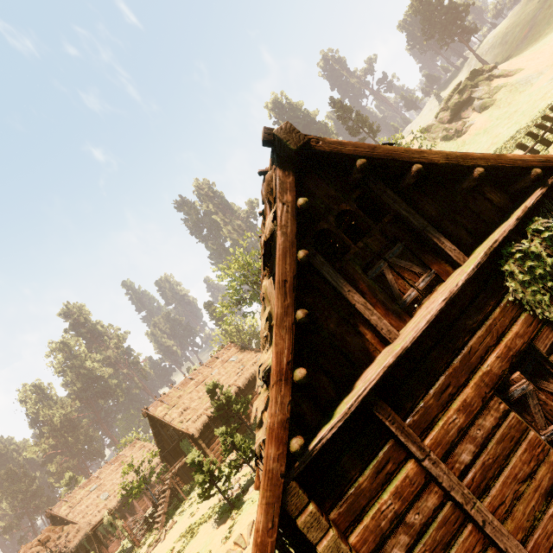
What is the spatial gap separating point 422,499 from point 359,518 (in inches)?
37.4

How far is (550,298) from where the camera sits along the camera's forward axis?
4.88m

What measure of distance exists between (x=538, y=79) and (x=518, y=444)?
48896mm

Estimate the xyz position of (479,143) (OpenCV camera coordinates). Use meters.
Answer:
(26.17, -17.17, 35.56)

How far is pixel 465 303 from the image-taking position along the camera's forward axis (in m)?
4.77

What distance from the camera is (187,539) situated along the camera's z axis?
15.4m

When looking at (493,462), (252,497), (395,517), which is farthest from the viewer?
(252,497)

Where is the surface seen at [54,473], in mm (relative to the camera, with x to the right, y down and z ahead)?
(-51223, 45256, 63656)

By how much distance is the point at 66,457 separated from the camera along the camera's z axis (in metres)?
62.4

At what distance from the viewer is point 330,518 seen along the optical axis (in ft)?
12.5

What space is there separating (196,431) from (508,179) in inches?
1012

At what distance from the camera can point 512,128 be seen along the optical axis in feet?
97.3

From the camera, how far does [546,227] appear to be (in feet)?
17.3

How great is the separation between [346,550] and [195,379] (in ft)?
93.0

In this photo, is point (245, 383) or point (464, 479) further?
point (245, 383)

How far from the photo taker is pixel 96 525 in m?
23.0

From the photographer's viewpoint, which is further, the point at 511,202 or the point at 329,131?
the point at 329,131

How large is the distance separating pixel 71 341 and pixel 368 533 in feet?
300

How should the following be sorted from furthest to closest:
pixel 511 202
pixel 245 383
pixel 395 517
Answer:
1. pixel 245 383
2. pixel 511 202
3. pixel 395 517

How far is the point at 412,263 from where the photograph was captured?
5352 mm

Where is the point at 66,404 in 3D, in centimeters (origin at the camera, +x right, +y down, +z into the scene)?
(-5108, 3115, 6712)

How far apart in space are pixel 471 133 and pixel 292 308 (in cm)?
4822
